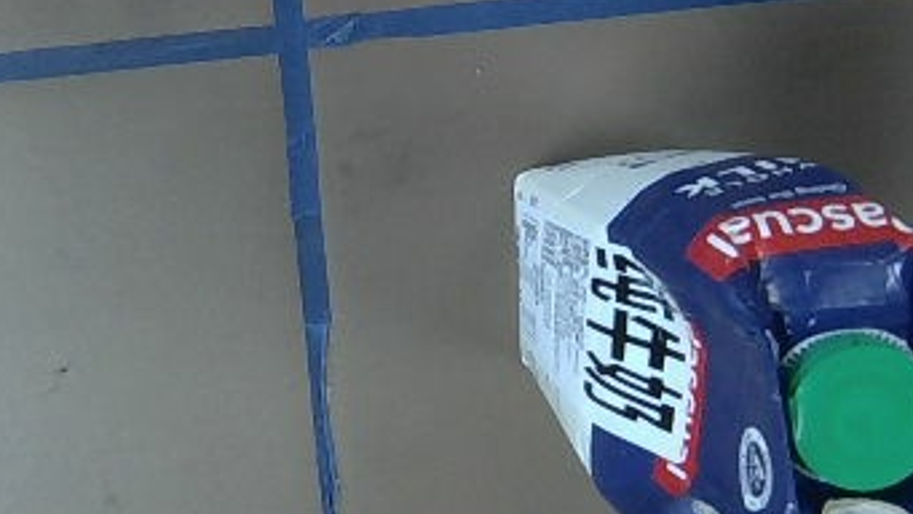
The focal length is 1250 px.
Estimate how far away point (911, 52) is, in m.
0.428
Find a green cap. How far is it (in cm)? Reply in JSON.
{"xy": [876, 424], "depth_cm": 25.4}
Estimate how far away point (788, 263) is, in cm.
26.7
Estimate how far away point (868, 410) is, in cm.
25.4
